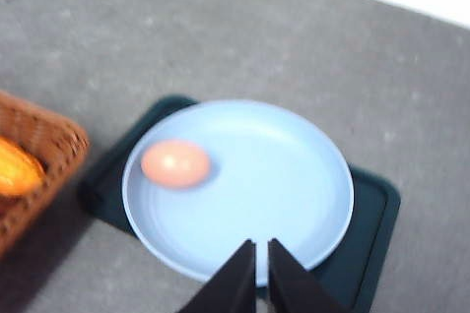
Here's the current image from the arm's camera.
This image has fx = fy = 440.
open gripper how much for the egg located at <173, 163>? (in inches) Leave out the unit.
1.6
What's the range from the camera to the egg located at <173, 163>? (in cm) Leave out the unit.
38.5
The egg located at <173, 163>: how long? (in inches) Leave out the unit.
2.3
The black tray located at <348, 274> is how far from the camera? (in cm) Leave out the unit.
37.6
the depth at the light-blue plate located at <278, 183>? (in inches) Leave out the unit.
16.6
